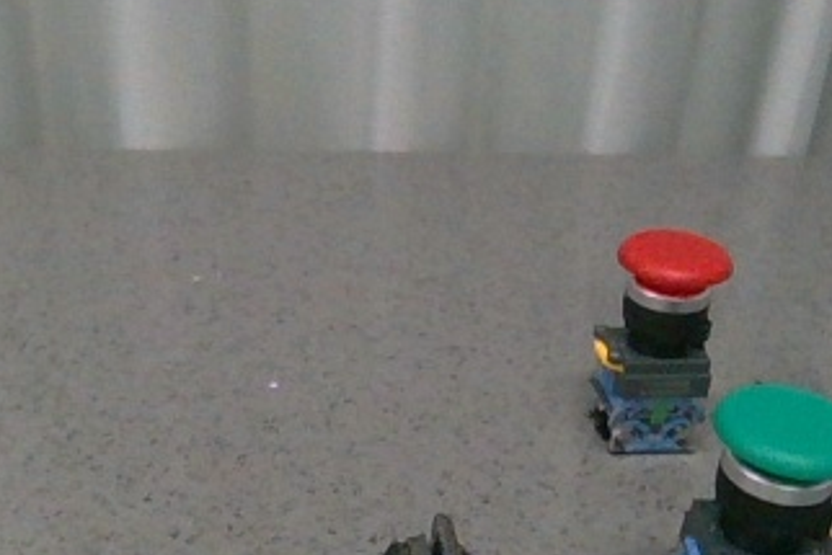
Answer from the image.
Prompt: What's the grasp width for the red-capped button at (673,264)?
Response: 3.7 cm

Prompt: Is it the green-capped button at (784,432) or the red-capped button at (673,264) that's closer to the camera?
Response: The green-capped button

